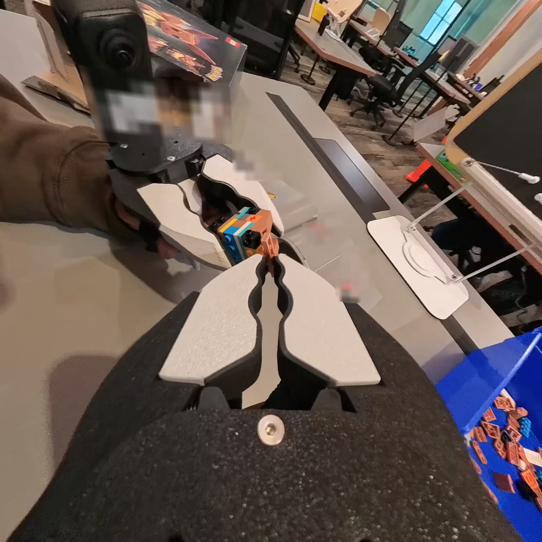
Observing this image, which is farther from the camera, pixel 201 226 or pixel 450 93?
pixel 450 93

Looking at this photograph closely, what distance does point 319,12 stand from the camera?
2.29 m

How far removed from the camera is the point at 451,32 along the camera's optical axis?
4658 millimetres

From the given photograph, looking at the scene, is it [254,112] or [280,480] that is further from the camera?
[254,112]

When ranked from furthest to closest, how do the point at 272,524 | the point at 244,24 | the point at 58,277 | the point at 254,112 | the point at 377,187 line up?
the point at 244,24 > the point at 377,187 > the point at 254,112 > the point at 58,277 > the point at 272,524

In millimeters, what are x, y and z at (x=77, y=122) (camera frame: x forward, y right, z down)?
(321, -274, -209)

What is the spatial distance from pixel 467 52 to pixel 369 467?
425.1 cm

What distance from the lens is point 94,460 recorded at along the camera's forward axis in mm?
48

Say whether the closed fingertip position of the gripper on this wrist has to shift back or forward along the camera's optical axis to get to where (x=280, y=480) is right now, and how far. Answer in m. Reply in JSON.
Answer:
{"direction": "back", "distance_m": 0.102}

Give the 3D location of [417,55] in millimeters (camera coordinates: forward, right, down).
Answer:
(4762, 3059, -4520)

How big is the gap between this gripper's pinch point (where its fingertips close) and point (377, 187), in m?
0.55

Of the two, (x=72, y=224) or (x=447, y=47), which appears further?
(x=447, y=47)

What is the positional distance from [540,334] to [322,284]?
0.40m

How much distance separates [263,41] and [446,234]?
216.2 centimetres

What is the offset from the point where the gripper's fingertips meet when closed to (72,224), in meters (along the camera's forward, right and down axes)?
(0.091, -0.205, -0.040)

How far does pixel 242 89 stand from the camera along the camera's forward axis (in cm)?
57.2

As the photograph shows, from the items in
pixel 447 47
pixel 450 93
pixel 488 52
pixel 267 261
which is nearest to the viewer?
pixel 267 261

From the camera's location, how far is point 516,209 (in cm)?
36.0

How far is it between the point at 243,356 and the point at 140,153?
0.618 feet

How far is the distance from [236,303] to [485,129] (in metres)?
0.54

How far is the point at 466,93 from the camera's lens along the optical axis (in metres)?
4.07

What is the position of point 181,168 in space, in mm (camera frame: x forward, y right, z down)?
(189, -75, -85)

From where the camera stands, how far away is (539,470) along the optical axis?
1.009ft

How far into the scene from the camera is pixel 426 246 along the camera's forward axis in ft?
1.69

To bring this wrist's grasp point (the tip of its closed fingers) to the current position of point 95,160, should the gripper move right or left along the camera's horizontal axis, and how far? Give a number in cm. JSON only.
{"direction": "left", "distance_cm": 16.5}

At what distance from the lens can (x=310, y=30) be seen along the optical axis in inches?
78.96

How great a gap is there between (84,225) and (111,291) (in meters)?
0.08
